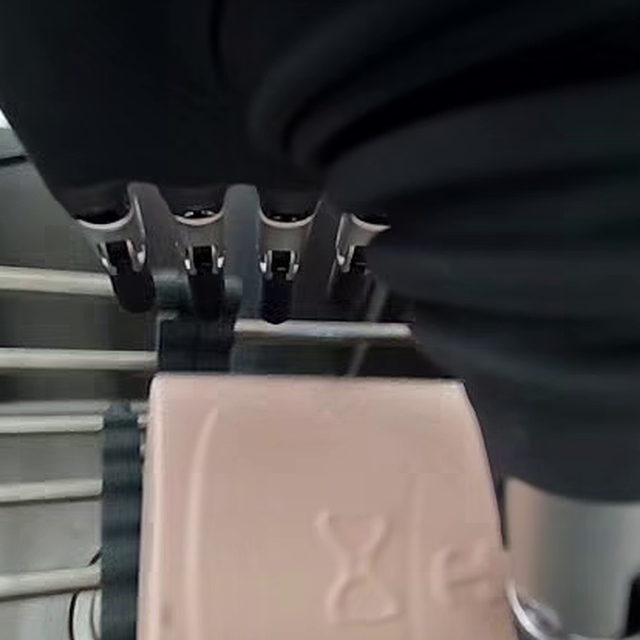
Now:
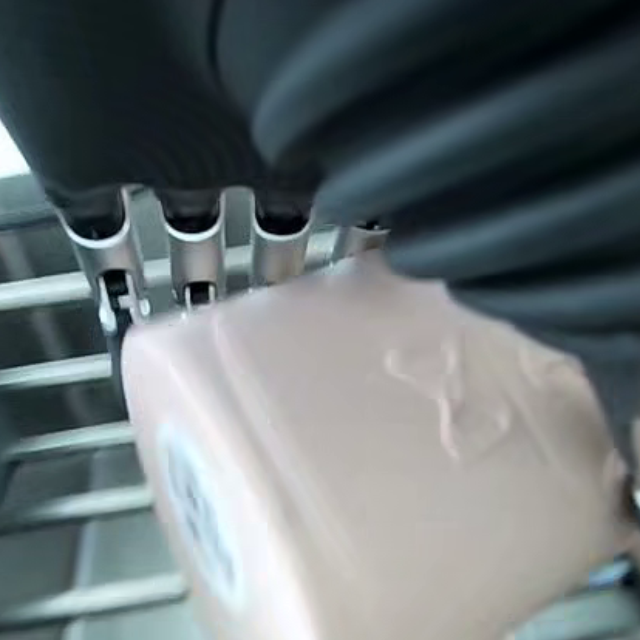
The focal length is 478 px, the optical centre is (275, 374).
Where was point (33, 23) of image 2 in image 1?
on the gripper
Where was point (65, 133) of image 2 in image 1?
on the gripper
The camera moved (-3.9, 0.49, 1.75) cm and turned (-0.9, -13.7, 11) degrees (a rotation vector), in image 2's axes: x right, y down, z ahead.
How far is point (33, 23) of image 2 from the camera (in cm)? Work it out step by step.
Match in image 1: it moves with the camera, so can't triangulate
Depth by eye ≈ 6.1 cm
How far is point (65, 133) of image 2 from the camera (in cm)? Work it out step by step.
Match in image 1: it moves with the camera, so can't triangulate
Depth by eye ≈ 8.1 cm
